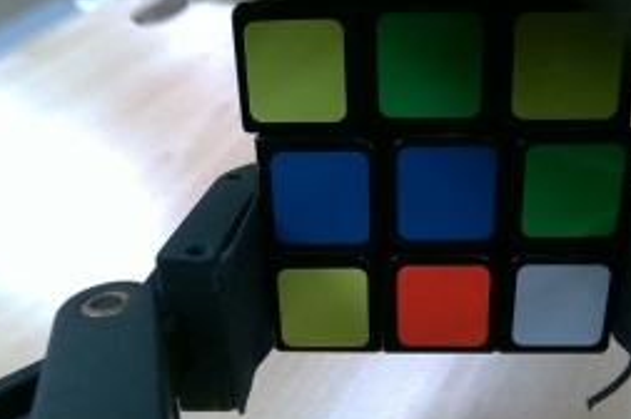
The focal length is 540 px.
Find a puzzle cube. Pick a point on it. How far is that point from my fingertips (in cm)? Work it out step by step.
Where the fingertips would meet: at (426, 201), depth ≈ 11.2 cm
Puzzle cube: at (442, 185), depth ≈ 8.4 cm
Forward = object depth - fingertip depth = 8.4 - 11.2 = -2.8 cm
Right of the fingertips ≈ 0.0 cm
Down from the fingertips ≈ -0.3 cm
Total distance = √(forward² + right² + down²) = √((-2.8)² + 0.0² + (-0.3)²) = 2.8 cm
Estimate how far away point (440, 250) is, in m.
0.088
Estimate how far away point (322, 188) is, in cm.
8.6
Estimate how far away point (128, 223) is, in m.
0.261
